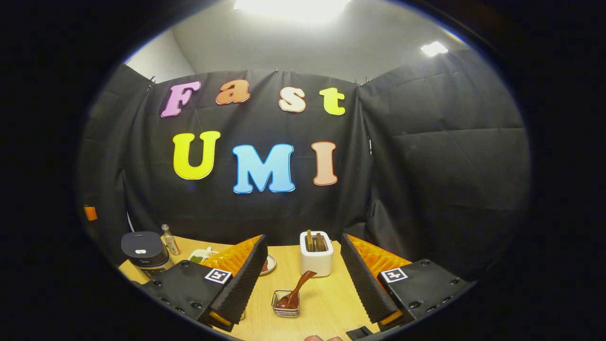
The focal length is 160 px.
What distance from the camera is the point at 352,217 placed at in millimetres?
950

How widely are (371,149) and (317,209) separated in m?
0.61

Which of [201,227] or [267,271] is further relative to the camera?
[201,227]

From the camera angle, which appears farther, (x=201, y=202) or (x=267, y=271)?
(x=201, y=202)

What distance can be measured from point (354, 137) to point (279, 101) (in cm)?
59.9

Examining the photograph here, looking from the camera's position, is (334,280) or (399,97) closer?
(334,280)

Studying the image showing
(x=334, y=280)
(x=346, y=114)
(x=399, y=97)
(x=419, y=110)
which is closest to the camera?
(x=334, y=280)

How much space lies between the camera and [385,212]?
0.85m

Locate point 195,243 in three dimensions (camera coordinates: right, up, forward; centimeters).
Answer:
(-63.4, -46.1, 62.4)

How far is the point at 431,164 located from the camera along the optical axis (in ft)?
1.82

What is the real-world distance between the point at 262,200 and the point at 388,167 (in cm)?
80.1

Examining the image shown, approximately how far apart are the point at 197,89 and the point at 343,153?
1193 millimetres

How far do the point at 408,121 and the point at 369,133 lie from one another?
353 millimetres

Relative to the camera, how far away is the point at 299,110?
3.042ft

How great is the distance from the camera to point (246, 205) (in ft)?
2.56

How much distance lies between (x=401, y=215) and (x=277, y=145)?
2.875 ft

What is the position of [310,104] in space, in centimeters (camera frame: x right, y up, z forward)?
(5.3, 56.2, 96.6)

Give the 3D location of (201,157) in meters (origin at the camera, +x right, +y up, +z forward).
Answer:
(-0.571, 0.105, 0.708)

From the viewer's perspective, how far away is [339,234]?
0.95 metres

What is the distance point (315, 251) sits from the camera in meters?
0.48

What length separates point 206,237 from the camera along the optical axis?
27.36 inches

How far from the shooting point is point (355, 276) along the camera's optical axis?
0.09 metres

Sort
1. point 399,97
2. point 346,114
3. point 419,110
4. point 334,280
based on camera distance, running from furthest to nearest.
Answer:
point 346,114 → point 399,97 → point 419,110 → point 334,280
